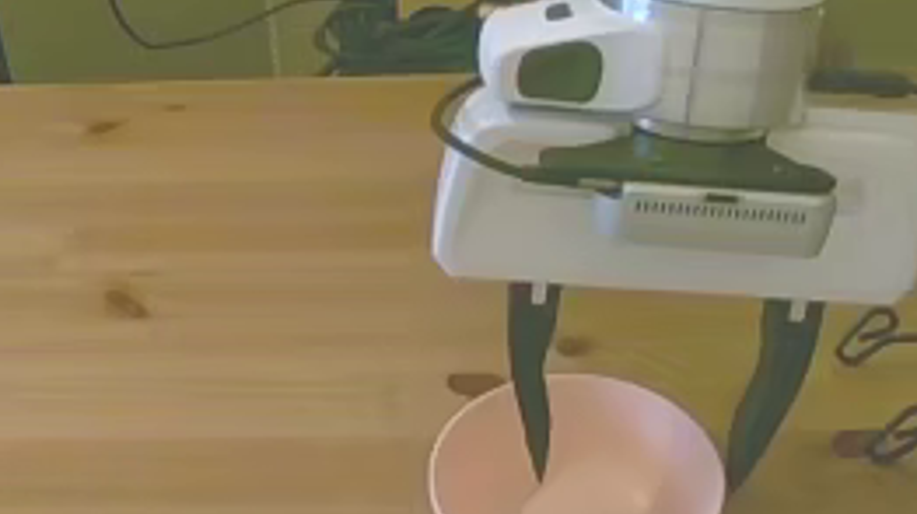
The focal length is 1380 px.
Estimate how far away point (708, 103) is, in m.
0.507
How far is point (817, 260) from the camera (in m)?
0.555
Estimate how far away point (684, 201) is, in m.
0.548
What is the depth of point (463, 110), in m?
0.552
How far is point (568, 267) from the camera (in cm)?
55.7
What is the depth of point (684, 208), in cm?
54.9
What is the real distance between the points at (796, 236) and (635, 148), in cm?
7.7
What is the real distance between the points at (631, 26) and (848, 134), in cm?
10.1
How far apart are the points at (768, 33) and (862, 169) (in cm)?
8.1
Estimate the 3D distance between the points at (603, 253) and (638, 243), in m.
0.015
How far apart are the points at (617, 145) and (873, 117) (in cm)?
10.5
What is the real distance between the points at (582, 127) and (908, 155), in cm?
13.0
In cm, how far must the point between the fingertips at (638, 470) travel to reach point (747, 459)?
4.7
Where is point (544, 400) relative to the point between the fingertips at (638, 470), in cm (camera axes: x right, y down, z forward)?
-4.4, -3.5, -2.4
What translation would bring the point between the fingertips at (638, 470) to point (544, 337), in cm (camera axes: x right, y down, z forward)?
-4.5, -6.3, -3.4
